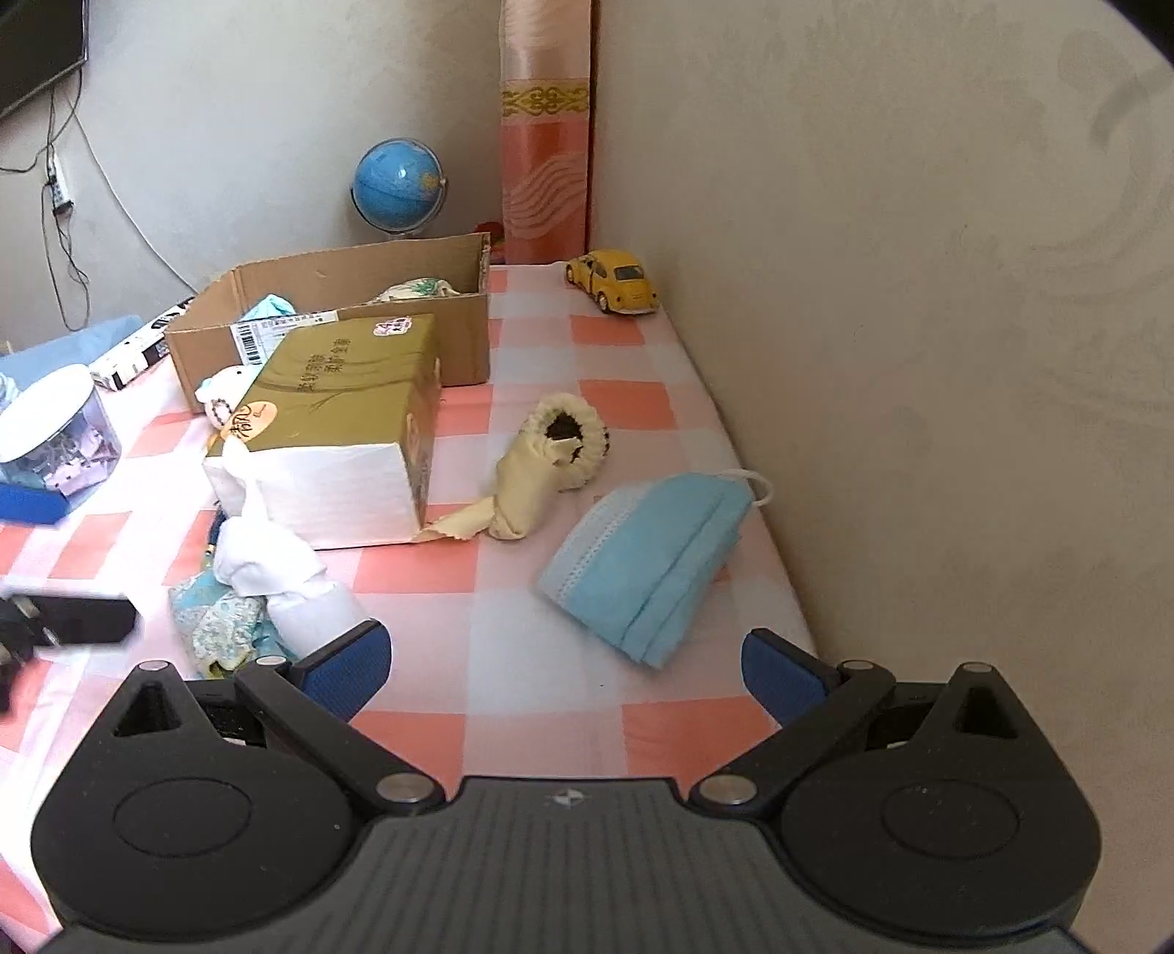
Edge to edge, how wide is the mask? 5.4 centimetres.
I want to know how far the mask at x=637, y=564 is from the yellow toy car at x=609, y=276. 31.3 centimetres.
